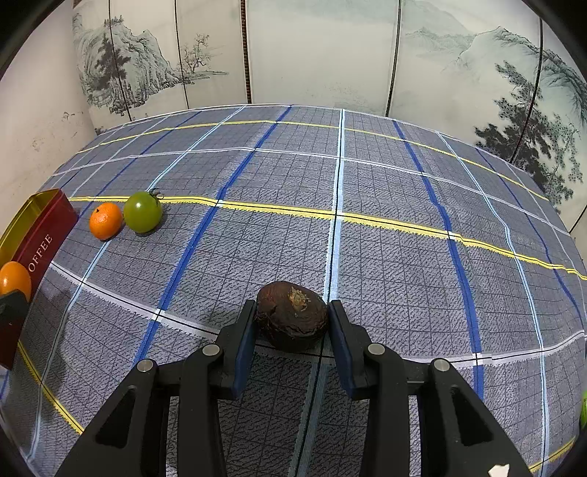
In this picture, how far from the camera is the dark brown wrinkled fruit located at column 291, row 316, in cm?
10.1 cm.
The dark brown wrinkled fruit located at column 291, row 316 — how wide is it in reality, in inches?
1.4 in.
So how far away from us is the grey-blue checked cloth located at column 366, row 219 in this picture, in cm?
17.6 cm.
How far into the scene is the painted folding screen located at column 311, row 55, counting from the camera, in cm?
52.7 cm.
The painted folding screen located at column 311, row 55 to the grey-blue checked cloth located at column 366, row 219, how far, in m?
0.693 m.
